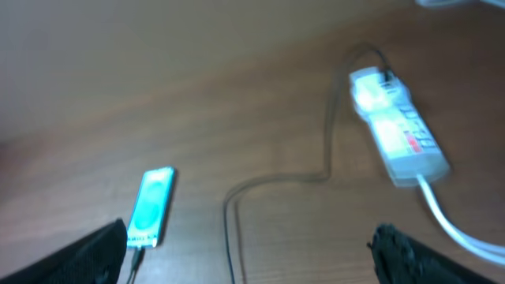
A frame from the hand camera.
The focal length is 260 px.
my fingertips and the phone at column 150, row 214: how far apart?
~15.5 inches
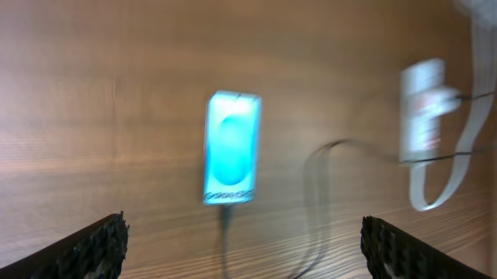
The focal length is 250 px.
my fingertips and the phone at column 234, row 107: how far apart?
~9.9 inches
